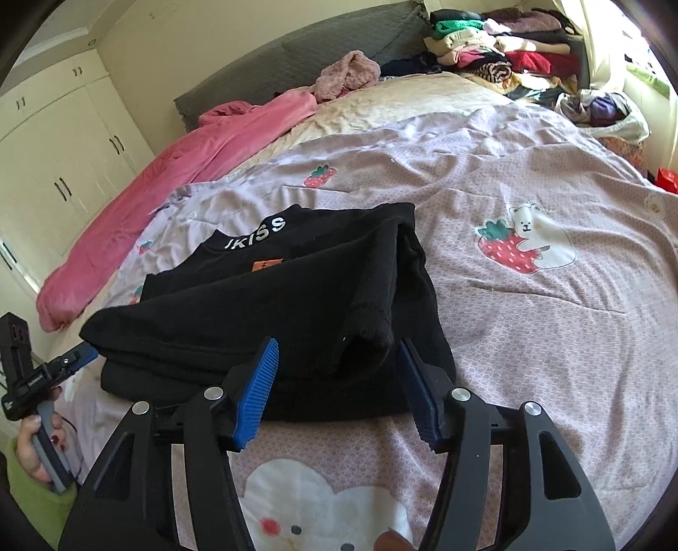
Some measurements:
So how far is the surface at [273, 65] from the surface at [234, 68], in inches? ~13.6 inches
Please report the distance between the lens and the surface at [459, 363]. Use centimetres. ~13.3 centimetres
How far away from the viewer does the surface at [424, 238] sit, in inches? ~9.0 inches
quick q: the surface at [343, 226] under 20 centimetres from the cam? No
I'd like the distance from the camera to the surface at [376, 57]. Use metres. ~1.275 metres
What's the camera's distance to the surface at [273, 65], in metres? ~1.425 metres
